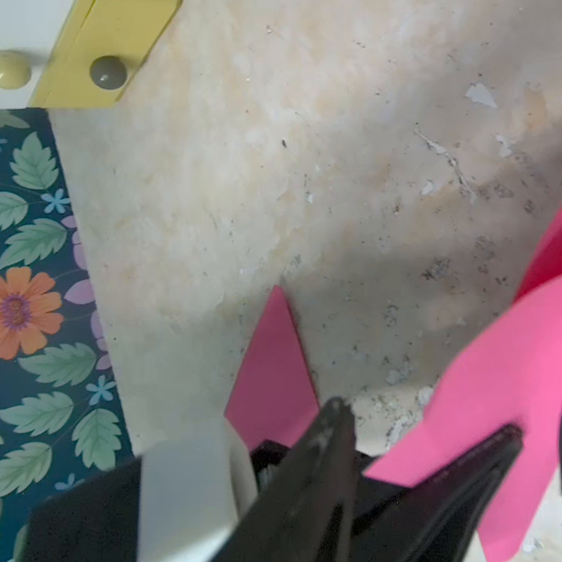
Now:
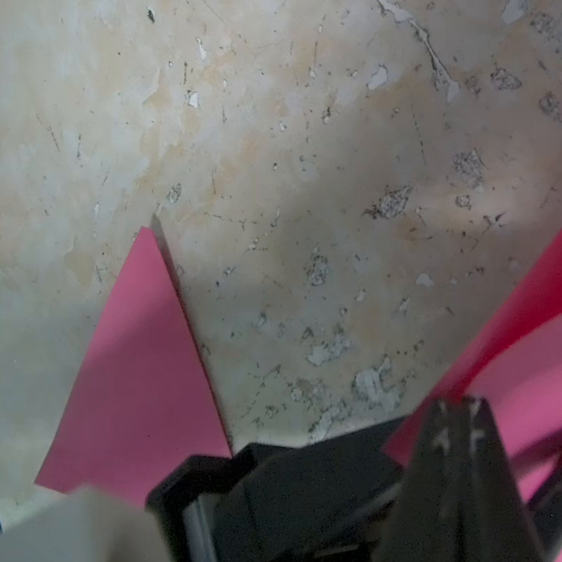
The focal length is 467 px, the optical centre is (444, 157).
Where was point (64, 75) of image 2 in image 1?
[223, 179]
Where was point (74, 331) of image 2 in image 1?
[219, 362]
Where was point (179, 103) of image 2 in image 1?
[301, 200]
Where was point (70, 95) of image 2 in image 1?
[227, 192]
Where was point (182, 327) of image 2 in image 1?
[298, 357]
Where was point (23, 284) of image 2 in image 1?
[184, 326]
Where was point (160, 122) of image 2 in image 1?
[287, 212]
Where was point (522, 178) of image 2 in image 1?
[517, 254]
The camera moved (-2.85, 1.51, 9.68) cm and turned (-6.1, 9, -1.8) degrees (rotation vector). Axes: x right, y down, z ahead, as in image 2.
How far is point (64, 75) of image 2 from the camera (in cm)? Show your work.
Same point in image 1: (223, 179)
Lens distortion: small
Corrected for the turn = (223, 179) rotated by (6.1, -9, 1.8) degrees = (125, 120)
Disparity in x = 125 − 64 = 61 px
Pixels from centre = 125 − 444 = -319 px
Depth = (focal length × move right − pixels from centre × move ahead) / disparity = (467 × (-2.85) − (-319) × 9.68) / 61 = (-1330.95 − (-3087.92)) / 61 = 1756.97 / 61 = 28.8 cm
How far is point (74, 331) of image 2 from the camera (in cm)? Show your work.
Same point in image 1: (219, 362)
Lens distortion: small, but non-square pixels can throw off triangulation
Estimated depth ≈ 33.0 cm
